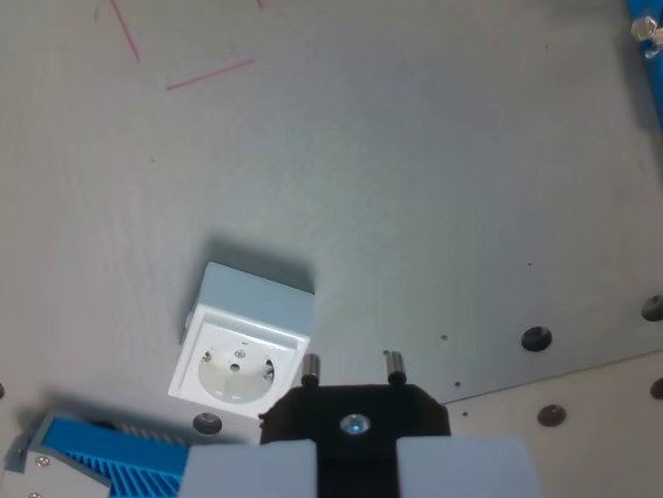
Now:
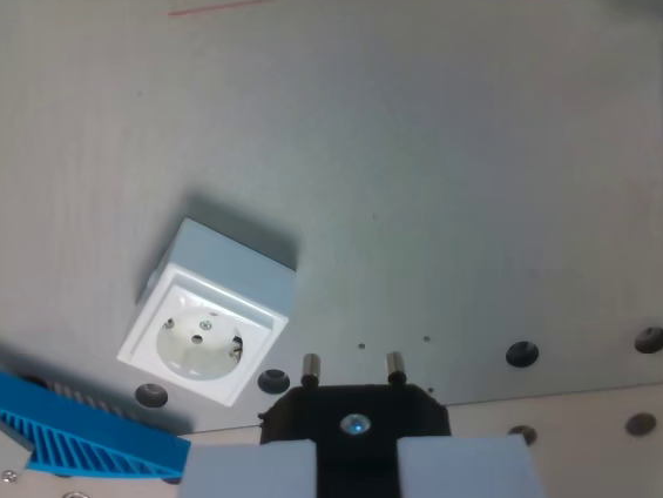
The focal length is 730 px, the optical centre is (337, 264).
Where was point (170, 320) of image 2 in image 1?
[207, 353]
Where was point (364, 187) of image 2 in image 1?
[361, 210]
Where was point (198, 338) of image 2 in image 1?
[236, 366]
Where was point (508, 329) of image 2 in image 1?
[519, 318]
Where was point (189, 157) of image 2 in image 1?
[204, 209]
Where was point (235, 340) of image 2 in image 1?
[267, 363]
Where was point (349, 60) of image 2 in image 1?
[327, 103]
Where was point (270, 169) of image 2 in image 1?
[276, 208]
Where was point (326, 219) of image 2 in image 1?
[333, 243]
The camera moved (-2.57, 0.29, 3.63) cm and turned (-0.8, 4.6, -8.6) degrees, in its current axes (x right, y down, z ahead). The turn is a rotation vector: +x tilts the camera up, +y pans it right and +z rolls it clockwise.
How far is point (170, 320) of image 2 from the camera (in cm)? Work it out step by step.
Match in image 1: (207, 353)
Lens distortion: small
Without the rotation = (207, 353) rotated by (0.8, -4.6, 8.6) degrees = (135, 319)
Disparity in x = 135 − 170 = -35 px
Pixels from centre = 135 − 337 = -202 px
Depth = (focal length × move right − pixels from centre × move ahead) / disparity = (730 × (-2.57) − (-202) × 3.63) / (-35) = (-1876.1 − (-733.26)) / (-35) = -1142.84 / (-35) = 32.7 cm
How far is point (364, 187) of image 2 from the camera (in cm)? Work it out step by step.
Match in image 1: (361, 210)
Lens distortion: small
Without the rotation = (361, 210) rotated by (0.8, -4.6, 8.6) degrees = (311, 200)
Disparity in x = 311 − 364 = -53 px
Pixels from centre = 311 − 337 = -26 px
Depth = (focal length × move right − pixels from centre × move ahead) / disparity = (730 × (-2.57) − (-26) × 3.63) / (-53) = (-1876.1 − (-94.38)) / (-53) = -1781.72 / (-53) = 33.6 cm
